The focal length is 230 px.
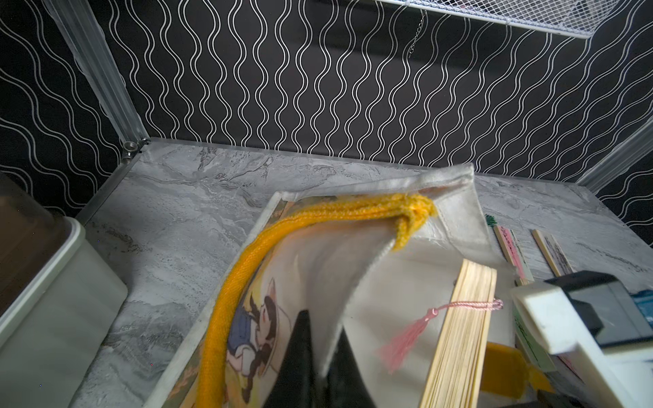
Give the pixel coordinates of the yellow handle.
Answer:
[227,303]

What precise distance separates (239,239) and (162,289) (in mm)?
117

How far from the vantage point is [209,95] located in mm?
477

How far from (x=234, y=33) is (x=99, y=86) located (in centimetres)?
26.7

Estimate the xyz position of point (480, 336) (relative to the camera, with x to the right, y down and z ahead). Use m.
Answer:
(0.105, 0.089, 0.151)

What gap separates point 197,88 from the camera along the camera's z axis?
46.8cm

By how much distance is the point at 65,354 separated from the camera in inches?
8.48

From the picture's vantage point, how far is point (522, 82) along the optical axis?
468mm

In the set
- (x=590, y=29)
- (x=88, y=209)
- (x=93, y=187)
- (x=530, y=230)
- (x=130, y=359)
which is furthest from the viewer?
(x=530, y=230)

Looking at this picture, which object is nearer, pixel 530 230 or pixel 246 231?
pixel 246 231

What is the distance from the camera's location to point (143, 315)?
0.287 m

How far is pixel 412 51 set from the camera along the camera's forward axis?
43.3 centimetres

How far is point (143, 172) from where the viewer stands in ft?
1.438

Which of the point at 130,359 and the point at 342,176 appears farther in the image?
the point at 342,176

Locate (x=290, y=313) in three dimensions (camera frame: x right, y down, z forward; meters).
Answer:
(-0.014, 0.051, 0.102)

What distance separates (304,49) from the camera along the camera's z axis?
0.427 metres

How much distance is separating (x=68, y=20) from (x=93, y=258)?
14.76 inches

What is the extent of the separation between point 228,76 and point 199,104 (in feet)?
0.305
